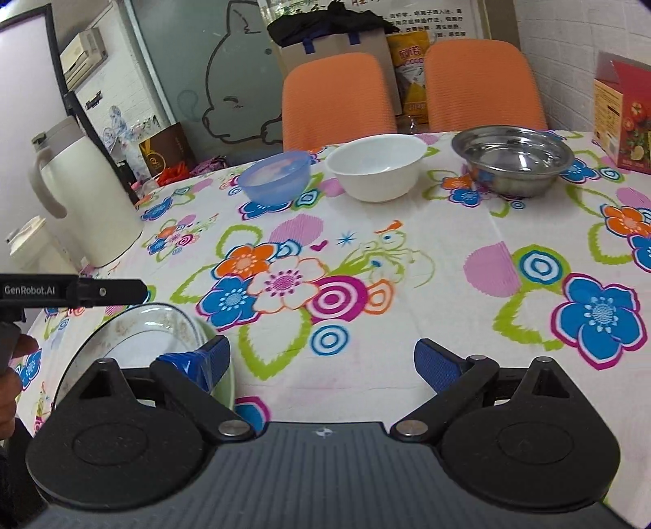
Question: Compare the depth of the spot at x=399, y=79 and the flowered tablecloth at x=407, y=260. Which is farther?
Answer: The spot at x=399, y=79

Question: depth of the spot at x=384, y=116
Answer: 30.7 inches

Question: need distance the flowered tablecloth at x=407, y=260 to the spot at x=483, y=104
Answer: 29.9 inches

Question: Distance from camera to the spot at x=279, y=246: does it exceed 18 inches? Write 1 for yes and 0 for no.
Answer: 0

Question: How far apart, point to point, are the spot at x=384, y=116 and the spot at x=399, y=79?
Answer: 16.5 inches

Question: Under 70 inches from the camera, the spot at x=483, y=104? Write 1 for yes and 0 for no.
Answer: 1

